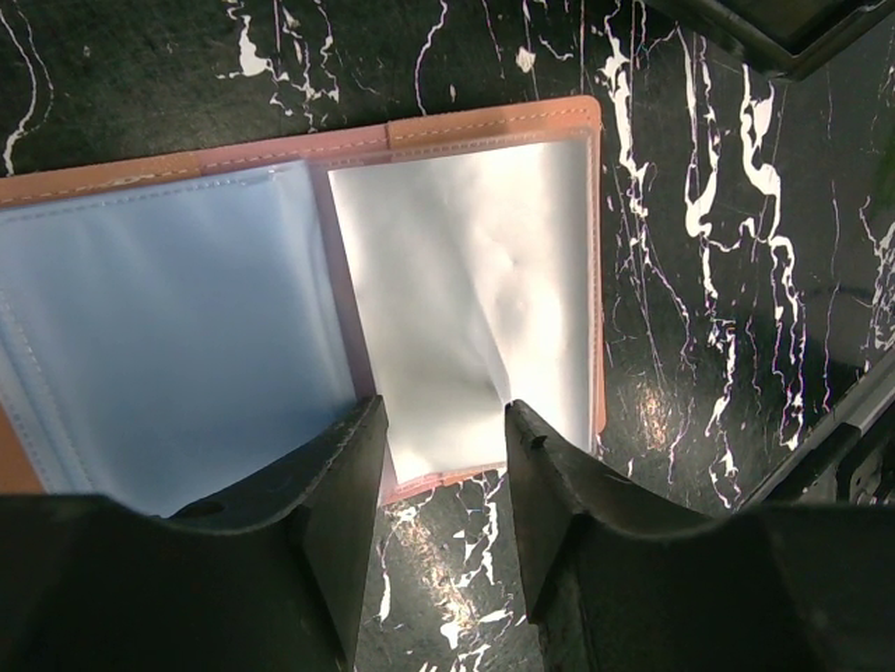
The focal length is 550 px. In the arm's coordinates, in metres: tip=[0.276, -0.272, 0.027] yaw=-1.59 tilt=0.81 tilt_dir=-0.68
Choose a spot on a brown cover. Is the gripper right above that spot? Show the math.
Brown cover: pixel (411, 136)
Spot straight below the gripper: (433, 406)
Gap right in the picture ≈ -0.008 m
Gap up in the picture ≈ 0.071 m
Picture right, in the arm's axes = (cos(yaw), sin(yaw)) = (cos(-1.59), sin(-1.59)) = (-0.019, -1.000)
Picture up, in the arm's axes = (-sin(yaw), cos(yaw)) = (1.000, -0.019)
Move = gap right × picture right + gap up × picture up = -0.008 × (-0.019, -1.000) + 0.071 × (1.000, -0.019) = (0.071, 0.007) m
Target = tip + move = (0.276, -0.272) + (0.071, 0.007) = (0.347, -0.265) m
Length of the move = √(0.071² + 0.007²) = 0.071 m
Lined up (within 0.02 m)? 0.071 ≥ 0.02, so no
